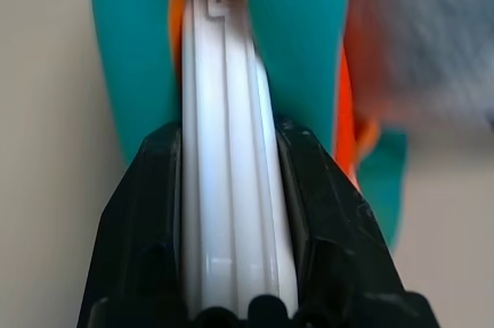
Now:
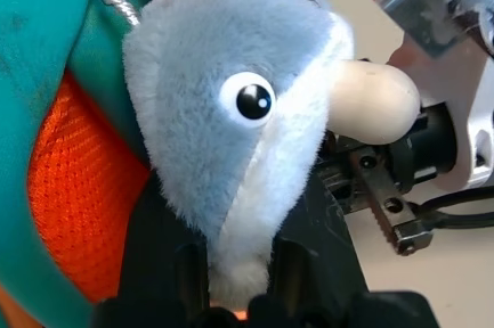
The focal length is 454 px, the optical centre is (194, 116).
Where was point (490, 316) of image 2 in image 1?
out of view
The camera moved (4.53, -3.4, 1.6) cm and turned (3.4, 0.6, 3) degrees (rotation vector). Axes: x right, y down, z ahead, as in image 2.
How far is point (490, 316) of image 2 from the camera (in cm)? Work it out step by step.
Match in image 1: out of view, so can't triangulate
Depth by eye ≈ 27.7 cm
